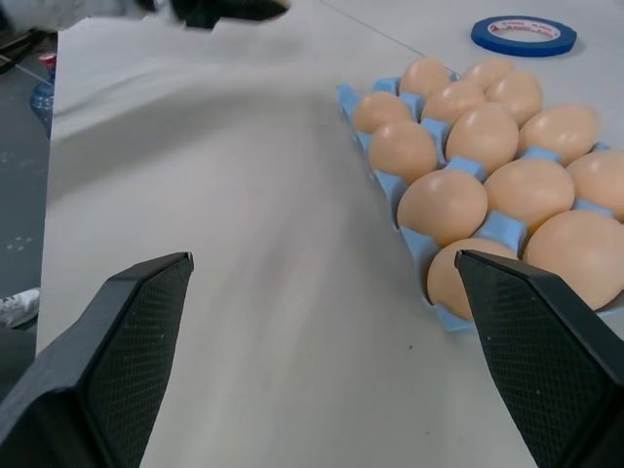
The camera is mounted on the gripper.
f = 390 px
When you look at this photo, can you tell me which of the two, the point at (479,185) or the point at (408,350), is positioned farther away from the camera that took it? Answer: the point at (479,185)
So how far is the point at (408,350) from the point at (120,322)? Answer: around 147 millimetres
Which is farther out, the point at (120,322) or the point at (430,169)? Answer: the point at (430,169)
